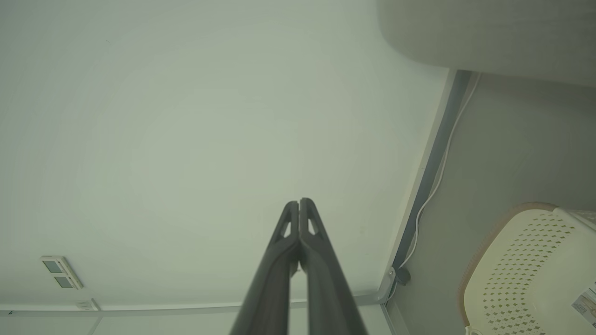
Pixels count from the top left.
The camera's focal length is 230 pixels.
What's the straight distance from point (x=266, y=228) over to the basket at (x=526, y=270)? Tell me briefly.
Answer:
Point (x=266, y=228) and the basket at (x=526, y=270) are 67.2 centimetres apart.
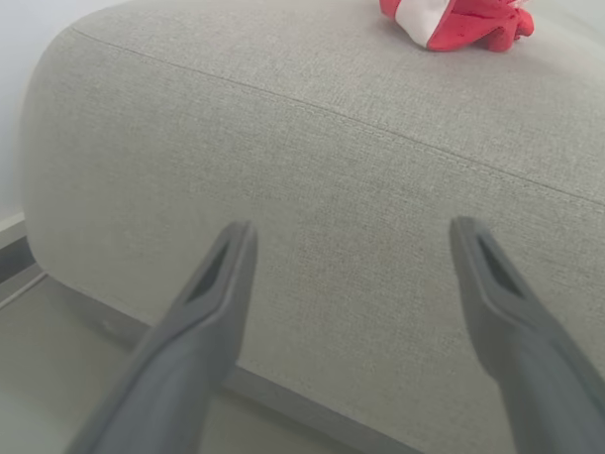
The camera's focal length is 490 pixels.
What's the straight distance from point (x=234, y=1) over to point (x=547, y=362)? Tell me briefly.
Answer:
Point (x=234, y=1) and point (x=547, y=362) are 42.2 centimetres apart.
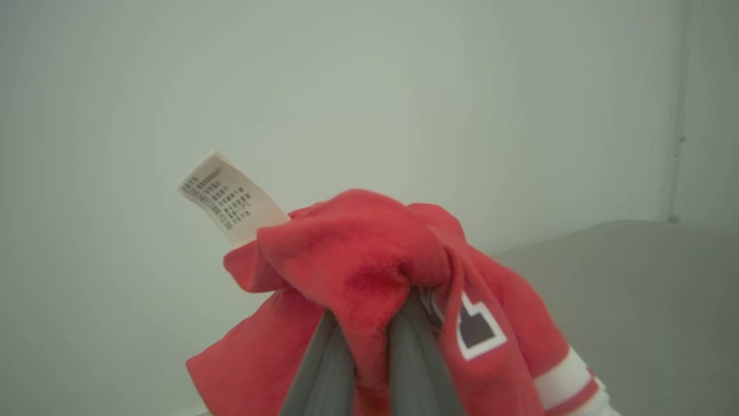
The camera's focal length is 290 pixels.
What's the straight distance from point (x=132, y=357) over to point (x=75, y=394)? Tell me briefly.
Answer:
Point (x=132, y=357) and point (x=75, y=394) are 15.8 centimetres apart.
